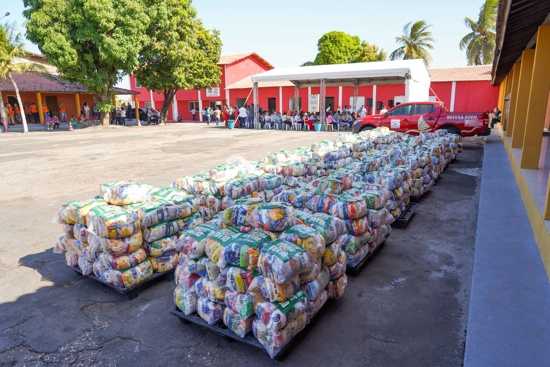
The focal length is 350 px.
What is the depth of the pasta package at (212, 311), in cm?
306.1
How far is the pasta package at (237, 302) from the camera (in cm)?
287.3
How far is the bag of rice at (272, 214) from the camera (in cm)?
313.9
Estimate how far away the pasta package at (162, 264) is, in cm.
418.4
